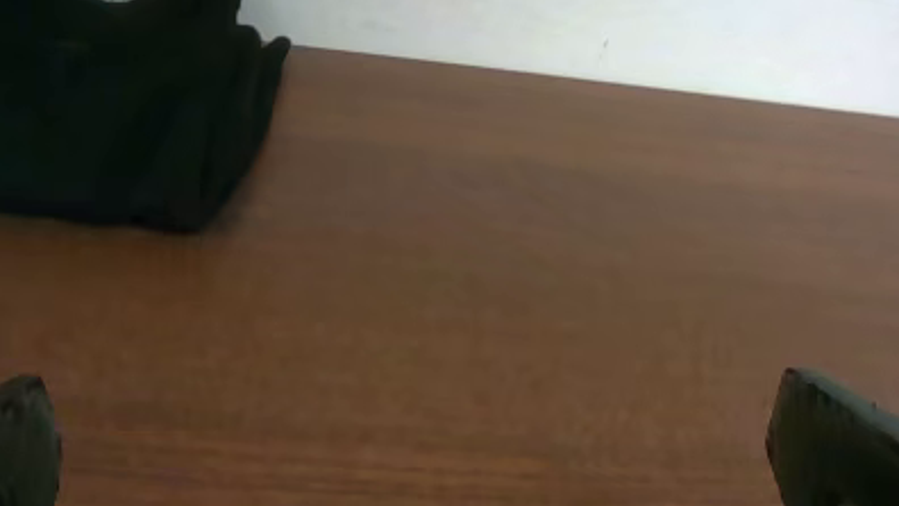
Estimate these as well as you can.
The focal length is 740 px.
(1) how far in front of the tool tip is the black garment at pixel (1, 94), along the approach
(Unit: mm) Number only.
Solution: 346
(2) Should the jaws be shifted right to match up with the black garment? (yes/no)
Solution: no
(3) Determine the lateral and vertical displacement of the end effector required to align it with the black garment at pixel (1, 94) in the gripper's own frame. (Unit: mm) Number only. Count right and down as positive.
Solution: [-257, 93]
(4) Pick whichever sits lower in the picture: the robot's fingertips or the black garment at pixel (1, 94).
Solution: the robot's fingertips
